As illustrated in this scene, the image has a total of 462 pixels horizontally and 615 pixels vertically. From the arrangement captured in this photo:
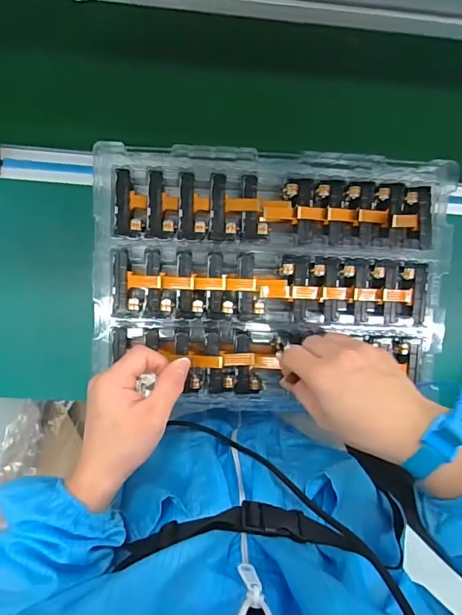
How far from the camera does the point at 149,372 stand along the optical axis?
0.433 meters

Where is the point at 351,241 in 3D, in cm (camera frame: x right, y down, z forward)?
(13.2, -7.2, 50.1)

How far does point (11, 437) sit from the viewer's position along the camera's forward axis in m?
1.049

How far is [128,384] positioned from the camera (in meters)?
0.406

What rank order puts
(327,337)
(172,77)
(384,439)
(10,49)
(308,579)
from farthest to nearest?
(172,77), (10,49), (327,337), (384,439), (308,579)

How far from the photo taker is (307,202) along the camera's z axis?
482mm

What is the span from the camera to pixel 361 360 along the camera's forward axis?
0.398 m

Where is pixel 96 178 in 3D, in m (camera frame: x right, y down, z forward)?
(-0.136, -0.130, 0.459)

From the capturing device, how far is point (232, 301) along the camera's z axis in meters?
0.488

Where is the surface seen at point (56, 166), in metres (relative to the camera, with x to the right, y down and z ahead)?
(-0.249, -0.200, 0.646)

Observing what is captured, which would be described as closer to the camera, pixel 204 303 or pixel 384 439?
pixel 384 439

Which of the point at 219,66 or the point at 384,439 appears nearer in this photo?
the point at 384,439

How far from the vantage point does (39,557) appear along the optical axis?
0.355 meters

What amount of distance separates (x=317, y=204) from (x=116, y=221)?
0.214 m

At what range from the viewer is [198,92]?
78.9 cm

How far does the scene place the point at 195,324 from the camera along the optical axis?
0.488 m

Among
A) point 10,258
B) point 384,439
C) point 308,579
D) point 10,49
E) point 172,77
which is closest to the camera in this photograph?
point 308,579

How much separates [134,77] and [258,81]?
0.214m

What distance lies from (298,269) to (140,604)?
341 millimetres

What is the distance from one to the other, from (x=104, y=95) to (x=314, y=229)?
1.448ft

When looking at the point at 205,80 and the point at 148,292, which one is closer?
the point at 148,292

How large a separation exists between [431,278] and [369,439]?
0.218 meters

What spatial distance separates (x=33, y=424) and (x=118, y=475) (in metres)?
0.770
